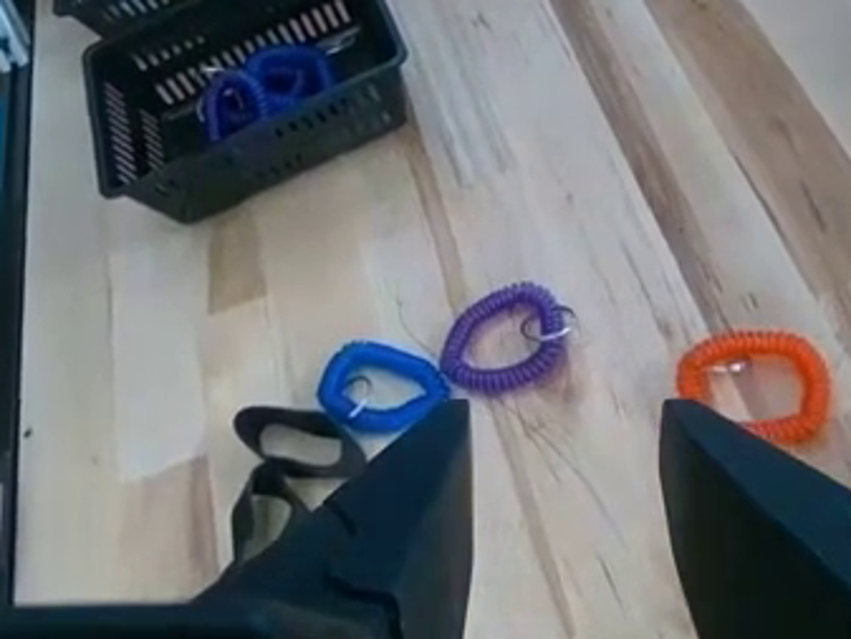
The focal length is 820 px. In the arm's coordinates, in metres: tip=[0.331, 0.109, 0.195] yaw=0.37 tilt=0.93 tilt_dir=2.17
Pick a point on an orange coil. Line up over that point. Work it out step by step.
Orange coil: pixel (726, 349)
Where the gripper would land: (711, 636)
Offset right in the image ≈ 0.019 m
Offset up in the image ≈ 0.104 m
Image right, in the arm's axes = (cos(yaw), sin(yaw)) = (cos(0.37), sin(0.37)) = (0.932, 0.362)
Image up, in the arm's axes = (-sin(yaw), cos(yaw)) = (-0.362, 0.932)
Move = offset right × image right + offset up × image up = 0.019 × (0.932, 0.362) + 0.104 × (-0.362, 0.932) = (-0.020, 0.104) m
Target = tip + move = (0.331, 0.109) + (-0.020, 0.104) = (0.311, 0.213) m
Length of the move = √((-0.020)² + 0.104²) = 0.106 m
Lined up already (within 0.02 m)? 0.106 ≥ 0.02, so no
